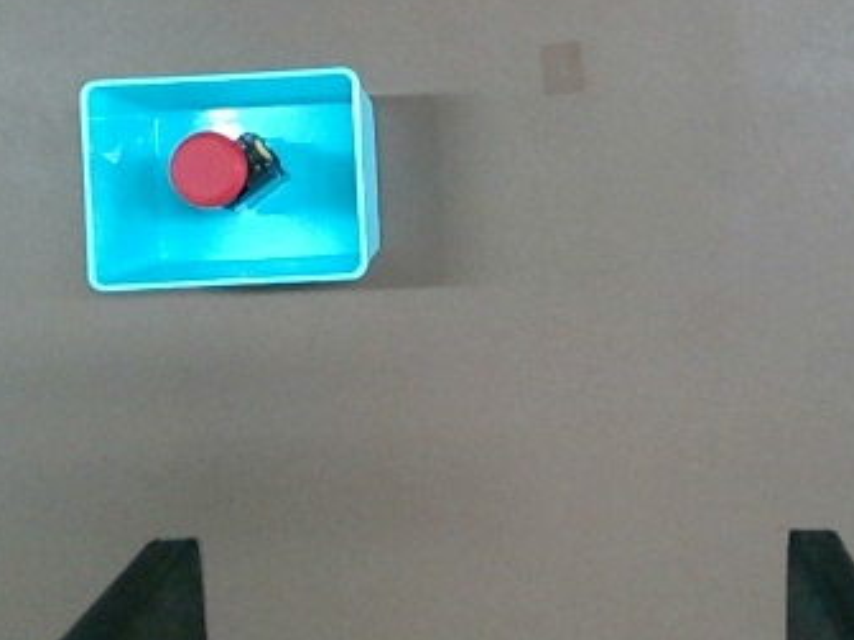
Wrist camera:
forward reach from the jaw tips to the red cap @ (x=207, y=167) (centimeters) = 34
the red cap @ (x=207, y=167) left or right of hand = left
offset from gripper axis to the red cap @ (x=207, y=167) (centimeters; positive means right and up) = -17, 4
